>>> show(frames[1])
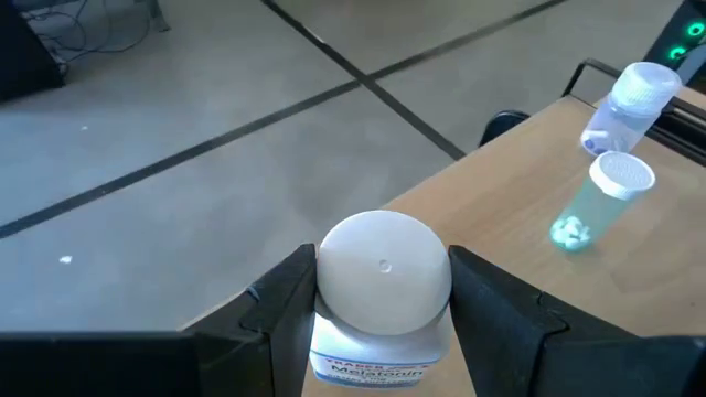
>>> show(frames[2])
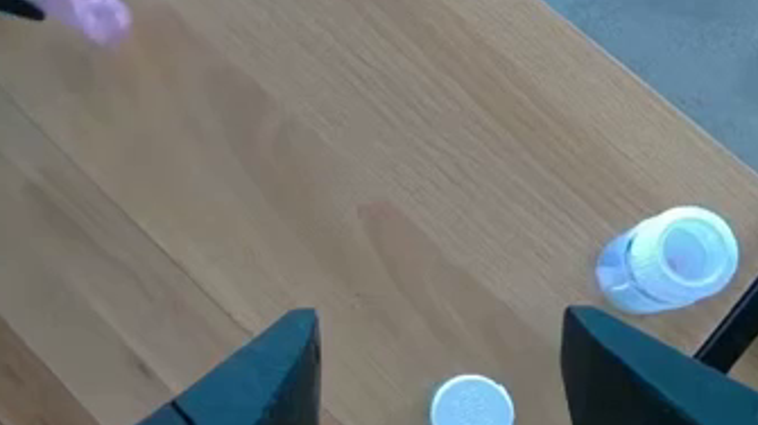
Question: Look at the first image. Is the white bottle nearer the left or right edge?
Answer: Right.

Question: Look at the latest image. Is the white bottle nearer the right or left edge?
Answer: Right.

